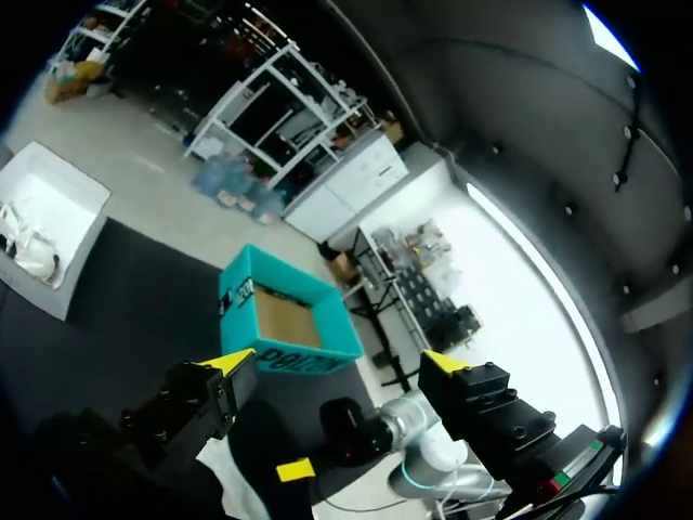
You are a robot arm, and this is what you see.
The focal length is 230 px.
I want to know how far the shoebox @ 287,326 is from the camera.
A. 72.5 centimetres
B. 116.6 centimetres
A
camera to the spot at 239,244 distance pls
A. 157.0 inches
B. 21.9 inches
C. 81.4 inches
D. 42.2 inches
C
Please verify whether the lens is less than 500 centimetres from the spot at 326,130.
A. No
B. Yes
B
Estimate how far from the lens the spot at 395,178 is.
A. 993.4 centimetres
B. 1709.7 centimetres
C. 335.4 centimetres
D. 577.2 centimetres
C
